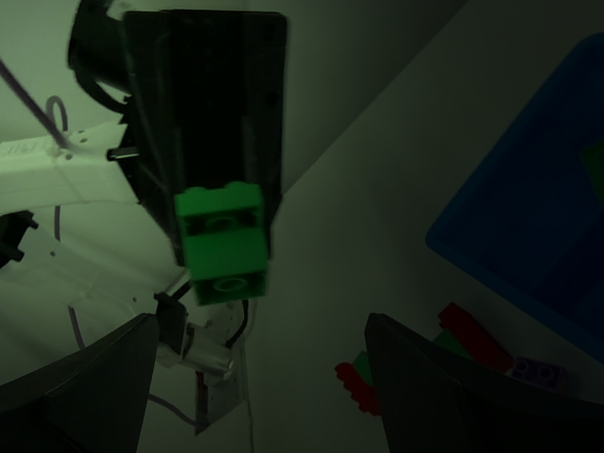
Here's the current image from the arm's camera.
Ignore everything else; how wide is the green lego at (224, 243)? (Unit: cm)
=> Approx. 3.3 centimeters
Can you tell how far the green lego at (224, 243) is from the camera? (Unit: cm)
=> Approx. 16.6 centimeters
